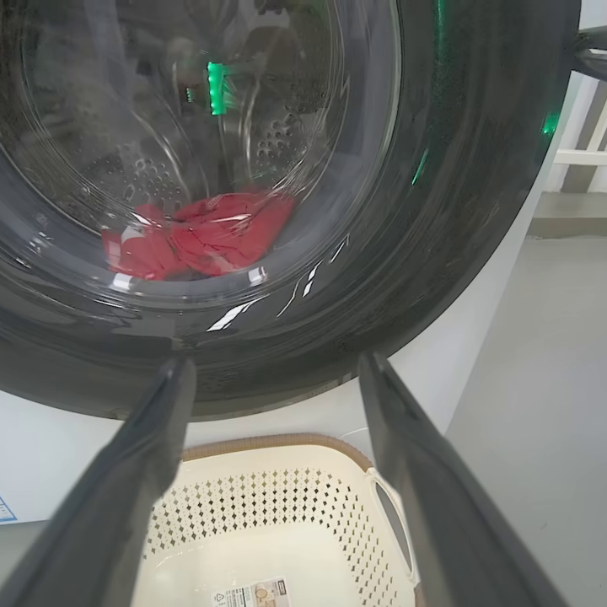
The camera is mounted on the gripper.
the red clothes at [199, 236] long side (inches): 6
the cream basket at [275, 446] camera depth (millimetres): 457
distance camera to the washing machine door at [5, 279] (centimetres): 30
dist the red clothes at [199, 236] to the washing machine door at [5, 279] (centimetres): 16
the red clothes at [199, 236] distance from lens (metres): 0.38
